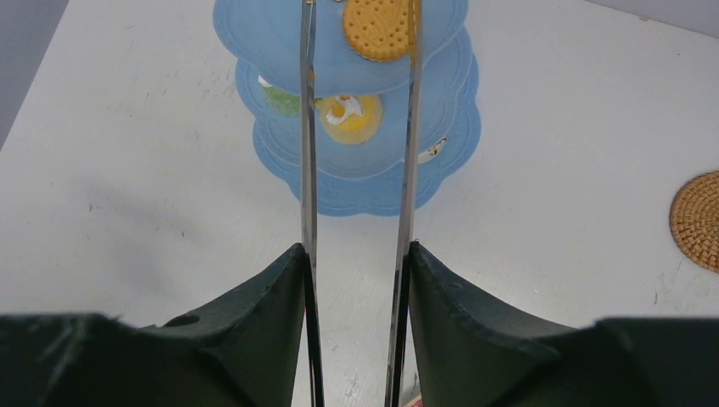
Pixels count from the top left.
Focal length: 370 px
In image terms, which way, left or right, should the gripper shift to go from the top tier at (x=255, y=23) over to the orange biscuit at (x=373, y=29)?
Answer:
Right
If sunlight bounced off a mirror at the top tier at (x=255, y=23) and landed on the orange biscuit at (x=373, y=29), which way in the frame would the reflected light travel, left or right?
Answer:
Right
